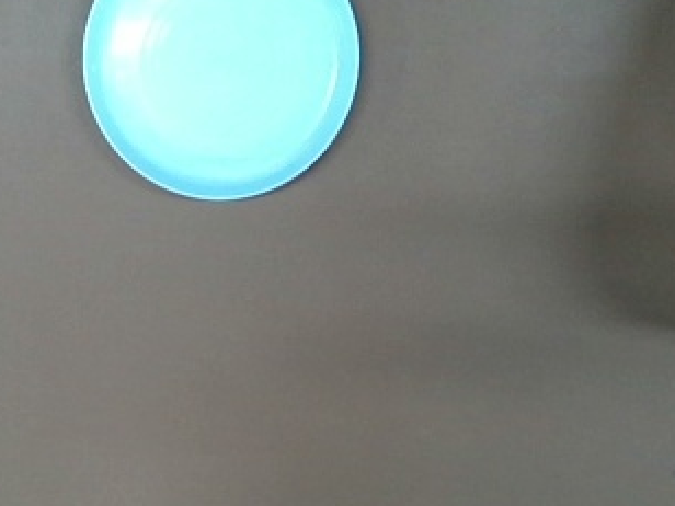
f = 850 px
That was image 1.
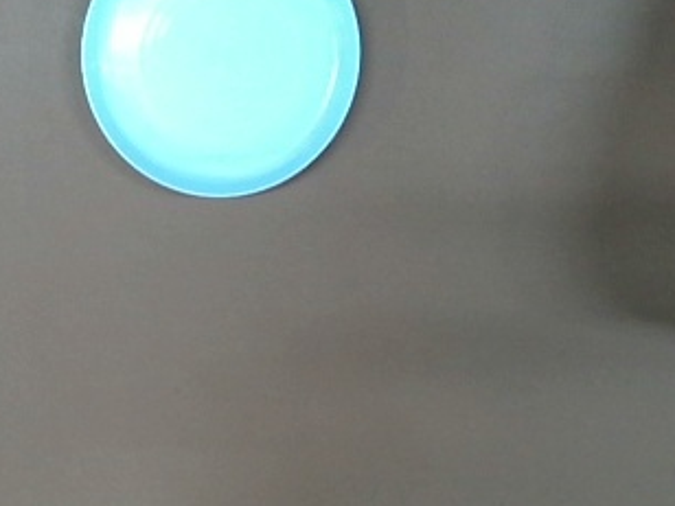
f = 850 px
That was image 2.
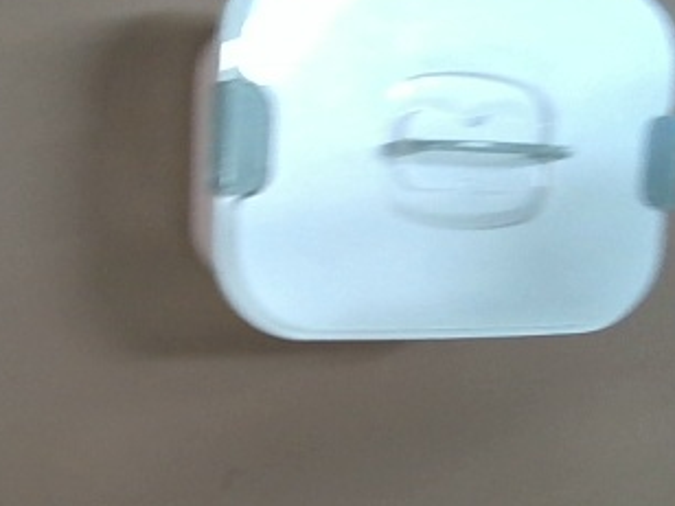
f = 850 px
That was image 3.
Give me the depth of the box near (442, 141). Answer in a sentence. Its depth is about 553 mm.
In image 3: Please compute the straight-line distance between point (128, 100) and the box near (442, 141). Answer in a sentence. I get 229 mm.
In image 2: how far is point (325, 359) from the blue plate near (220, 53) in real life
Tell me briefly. Approximately 232 mm.
